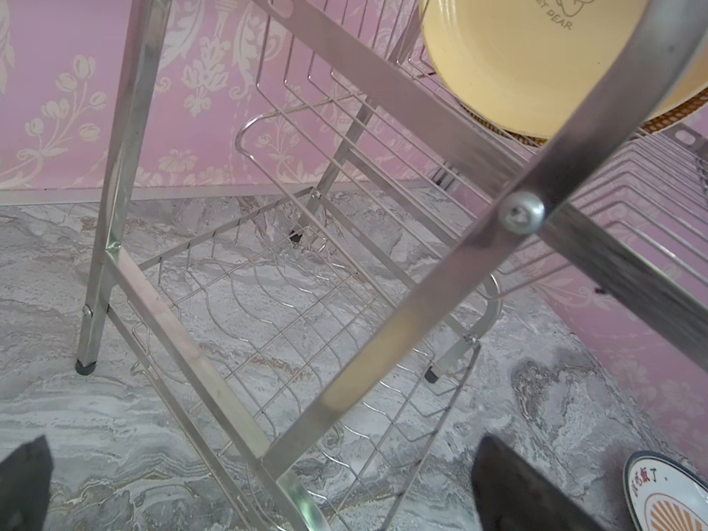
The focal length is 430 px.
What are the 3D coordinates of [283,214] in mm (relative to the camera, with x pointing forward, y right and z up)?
(614, -104, 70)

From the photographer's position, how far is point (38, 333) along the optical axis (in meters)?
0.336

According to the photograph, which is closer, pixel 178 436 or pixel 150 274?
pixel 178 436

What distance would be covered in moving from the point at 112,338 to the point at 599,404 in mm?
653

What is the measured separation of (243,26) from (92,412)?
1.270 feet

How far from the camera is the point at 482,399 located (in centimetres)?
58.7

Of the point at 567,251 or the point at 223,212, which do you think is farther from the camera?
the point at 223,212

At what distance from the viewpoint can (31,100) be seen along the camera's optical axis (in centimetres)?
36.0

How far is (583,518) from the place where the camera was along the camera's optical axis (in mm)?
85

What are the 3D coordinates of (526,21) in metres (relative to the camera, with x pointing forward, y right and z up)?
(0.336, 0.123, 0.169)

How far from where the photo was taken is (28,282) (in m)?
0.355

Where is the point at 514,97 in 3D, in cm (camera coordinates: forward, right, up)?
(35.0, 11.7, 12.0)

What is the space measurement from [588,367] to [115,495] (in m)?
0.681

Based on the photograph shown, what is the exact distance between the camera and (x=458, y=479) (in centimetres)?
49.3

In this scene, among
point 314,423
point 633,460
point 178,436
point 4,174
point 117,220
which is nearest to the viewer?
point 314,423

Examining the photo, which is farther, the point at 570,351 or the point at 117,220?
the point at 570,351

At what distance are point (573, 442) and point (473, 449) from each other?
16.8 cm

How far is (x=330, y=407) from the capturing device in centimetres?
18.7

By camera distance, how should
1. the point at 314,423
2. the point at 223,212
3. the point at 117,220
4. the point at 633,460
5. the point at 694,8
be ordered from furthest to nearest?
the point at 633,460 > the point at 223,212 > the point at 117,220 > the point at 314,423 > the point at 694,8

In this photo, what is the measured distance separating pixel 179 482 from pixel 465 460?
0.993 ft

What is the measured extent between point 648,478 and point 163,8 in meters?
0.711

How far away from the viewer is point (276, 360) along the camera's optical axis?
18.03 inches

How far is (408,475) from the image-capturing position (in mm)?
463
